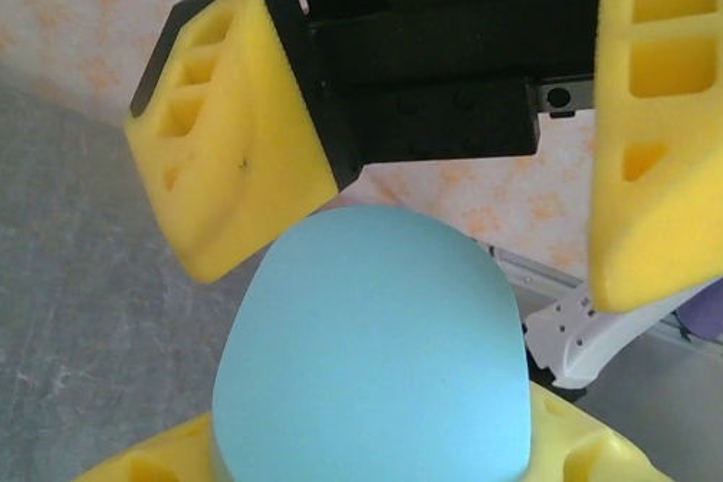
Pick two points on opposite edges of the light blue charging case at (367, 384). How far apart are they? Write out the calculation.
Actual span ≈ 4.0 cm
Edge pixels: (216, 384), (528, 384)
Span in pixels = 528 - 216 = 312 px
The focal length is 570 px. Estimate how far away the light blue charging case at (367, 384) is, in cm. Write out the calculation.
Distance from the camera = focal length · actual span / span in pixels = 570 · 4.0 / 312 = 7.3 cm
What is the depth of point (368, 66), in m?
0.154
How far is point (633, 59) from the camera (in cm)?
7.8
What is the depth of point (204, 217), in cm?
10.4
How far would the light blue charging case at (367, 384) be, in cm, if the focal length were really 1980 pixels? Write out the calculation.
Distance from the camera = focal length · actual span / span in pixels = 1980 · 4.0 / 312 = 25.4 cm
